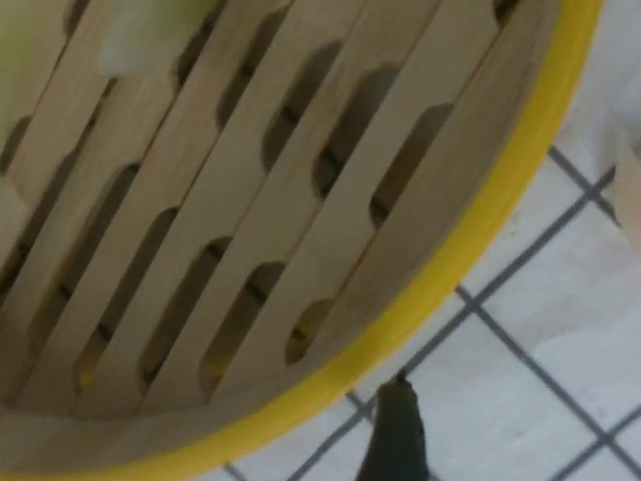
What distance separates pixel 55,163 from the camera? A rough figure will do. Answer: approximately 19 centimetres
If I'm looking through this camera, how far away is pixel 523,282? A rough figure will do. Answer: approximately 20 centimetres
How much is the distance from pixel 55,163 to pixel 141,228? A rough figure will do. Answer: approximately 3 centimetres
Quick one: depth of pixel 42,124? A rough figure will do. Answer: approximately 19 centimetres
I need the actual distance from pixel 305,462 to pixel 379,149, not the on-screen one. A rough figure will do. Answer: approximately 9 centimetres
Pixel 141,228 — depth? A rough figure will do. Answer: approximately 19 centimetres
